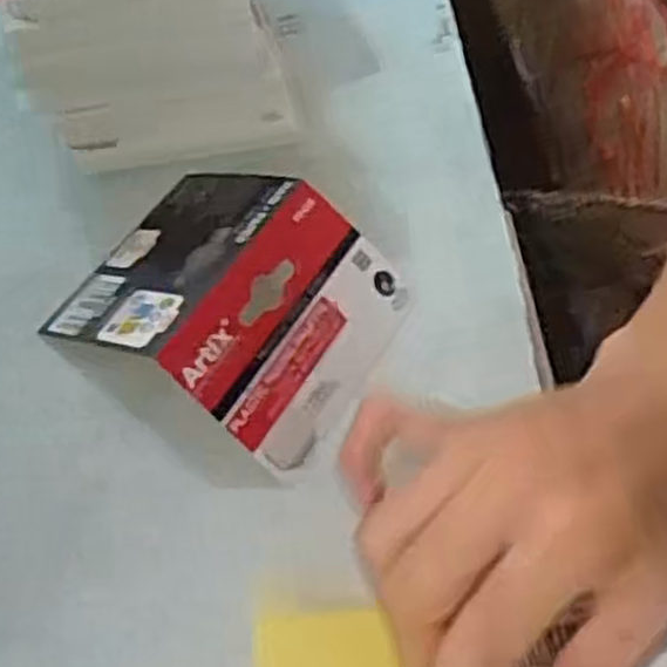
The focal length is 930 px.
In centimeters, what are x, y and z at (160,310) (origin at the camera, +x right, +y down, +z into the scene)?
(-6.1, -0.8, 32.7)

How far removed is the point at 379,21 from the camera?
47.2cm

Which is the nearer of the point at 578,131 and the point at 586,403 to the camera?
the point at 586,403

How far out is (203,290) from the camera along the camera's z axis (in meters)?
0.33

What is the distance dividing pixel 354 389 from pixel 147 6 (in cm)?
16.7

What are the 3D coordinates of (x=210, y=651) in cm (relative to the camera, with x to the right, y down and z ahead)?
(-3.8, 9.6, 29.3)

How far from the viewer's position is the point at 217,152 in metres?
0.40

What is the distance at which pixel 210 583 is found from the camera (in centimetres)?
30.3

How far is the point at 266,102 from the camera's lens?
40.1cm

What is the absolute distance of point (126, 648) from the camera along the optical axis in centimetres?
29.1

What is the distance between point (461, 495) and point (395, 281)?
0.12 meters

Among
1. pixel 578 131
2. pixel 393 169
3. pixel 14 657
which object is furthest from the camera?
pixel 578 131

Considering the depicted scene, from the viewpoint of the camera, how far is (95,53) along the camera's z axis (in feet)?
1.17

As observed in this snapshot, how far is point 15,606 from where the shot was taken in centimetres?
29.5

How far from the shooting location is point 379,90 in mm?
441

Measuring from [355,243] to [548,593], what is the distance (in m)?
0.16

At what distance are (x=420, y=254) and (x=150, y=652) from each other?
0.18 meters

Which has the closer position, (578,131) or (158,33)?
(158,33)

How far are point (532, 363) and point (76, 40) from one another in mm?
215

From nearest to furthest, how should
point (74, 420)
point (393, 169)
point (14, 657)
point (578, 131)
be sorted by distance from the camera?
point (14, 657) → point (74, 420) → point (393, 169) → point (578, 131)

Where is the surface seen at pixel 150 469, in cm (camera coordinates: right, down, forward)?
(-6.3, 4.7, 32.4)

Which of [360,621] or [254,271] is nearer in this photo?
[360,621]

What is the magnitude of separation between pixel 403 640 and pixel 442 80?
0.917ft
